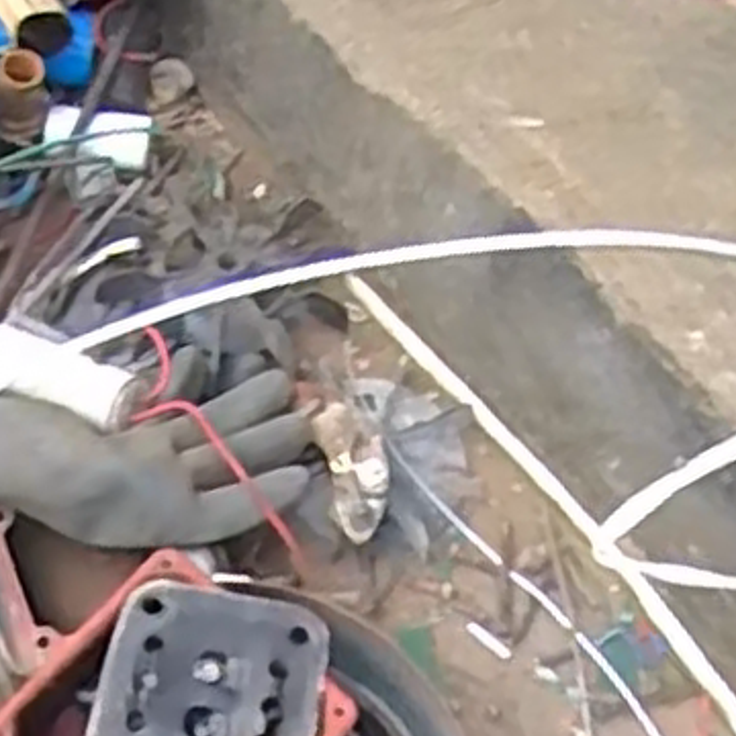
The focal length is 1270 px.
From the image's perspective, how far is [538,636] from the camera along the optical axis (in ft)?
2.194

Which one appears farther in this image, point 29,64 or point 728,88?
point 29,64

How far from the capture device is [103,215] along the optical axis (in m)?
0.764

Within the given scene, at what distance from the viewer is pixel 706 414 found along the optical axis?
571mm

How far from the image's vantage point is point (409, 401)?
730 mm

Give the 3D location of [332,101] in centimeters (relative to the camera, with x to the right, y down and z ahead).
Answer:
(-2.0, -15.1, 71.3)

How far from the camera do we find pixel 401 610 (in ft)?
2.198

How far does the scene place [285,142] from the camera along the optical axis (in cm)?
78.1

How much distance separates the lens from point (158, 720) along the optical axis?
50.2 cm

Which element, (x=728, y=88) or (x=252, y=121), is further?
(x=252, y=121)

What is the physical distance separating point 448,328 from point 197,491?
0.593 ft

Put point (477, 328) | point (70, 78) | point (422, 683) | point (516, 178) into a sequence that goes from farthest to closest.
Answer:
point (70, 78) > point (477, 328) > point (516, 178) > point (422, 683)

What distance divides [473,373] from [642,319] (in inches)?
6.23

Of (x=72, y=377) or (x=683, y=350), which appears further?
(x=72, y=377)

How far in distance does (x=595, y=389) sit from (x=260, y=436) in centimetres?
17.1

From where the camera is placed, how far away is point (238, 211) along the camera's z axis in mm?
791

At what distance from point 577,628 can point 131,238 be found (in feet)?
1.095

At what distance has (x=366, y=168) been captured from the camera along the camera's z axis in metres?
0.709

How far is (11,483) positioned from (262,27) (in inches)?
12.01

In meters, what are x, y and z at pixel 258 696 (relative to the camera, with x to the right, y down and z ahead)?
(-0.043, 0.128, 0.510)

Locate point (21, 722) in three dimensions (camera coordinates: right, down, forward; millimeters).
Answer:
(-140, 143, 522)

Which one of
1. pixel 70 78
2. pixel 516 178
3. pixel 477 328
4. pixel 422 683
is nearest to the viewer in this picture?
pixel 422 683

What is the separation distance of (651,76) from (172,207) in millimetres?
300
